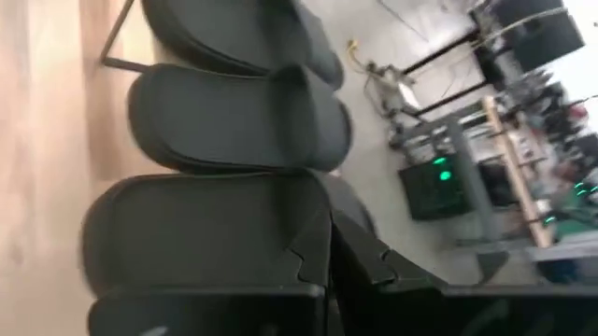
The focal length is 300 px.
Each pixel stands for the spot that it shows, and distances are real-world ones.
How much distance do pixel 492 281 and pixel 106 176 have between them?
4200 millimetres

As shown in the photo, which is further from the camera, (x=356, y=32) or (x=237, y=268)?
(x=356, y=32)

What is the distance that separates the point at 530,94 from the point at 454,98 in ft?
1.96

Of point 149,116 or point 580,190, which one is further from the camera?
point 580,190

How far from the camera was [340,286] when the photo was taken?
3.36 inches

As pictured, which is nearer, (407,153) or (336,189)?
(336,189)

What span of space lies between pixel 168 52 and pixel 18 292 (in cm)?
23.3

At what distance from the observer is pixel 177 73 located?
21.0cm

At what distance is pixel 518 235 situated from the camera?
2402 mm

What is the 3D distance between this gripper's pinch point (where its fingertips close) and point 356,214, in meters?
0.15

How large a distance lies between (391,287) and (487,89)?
322.1cm

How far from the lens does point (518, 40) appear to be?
2458 mm

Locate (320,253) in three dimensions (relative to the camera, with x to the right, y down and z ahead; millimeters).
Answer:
(4, 20, 73)

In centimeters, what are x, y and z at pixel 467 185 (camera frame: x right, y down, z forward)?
(132.9, 12.3, 243.0)

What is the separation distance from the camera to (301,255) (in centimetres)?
7.1

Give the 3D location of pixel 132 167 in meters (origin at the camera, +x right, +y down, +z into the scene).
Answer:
(-0.194, -0.003, 0.346)

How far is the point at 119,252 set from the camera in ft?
0.50

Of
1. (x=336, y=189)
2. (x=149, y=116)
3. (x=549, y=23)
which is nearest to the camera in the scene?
(x=149, y=116)

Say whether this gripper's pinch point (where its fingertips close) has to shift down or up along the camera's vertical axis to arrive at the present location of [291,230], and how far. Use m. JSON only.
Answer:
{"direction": "down", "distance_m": 0.029}

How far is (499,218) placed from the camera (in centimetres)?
253.7

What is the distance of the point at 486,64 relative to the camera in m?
2.67

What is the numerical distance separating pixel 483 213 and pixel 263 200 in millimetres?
2675

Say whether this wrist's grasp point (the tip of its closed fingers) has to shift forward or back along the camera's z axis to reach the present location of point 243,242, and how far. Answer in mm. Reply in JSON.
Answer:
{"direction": "forward", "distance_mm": 99}

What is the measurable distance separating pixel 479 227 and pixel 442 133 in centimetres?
89.5

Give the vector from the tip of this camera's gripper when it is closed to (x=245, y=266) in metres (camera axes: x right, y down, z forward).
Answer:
(-0.048, 0.046, 0.093)

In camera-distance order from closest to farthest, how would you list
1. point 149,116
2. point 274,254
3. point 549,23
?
point 149,116
point 274,254
point 549,23

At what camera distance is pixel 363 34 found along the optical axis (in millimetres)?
3206
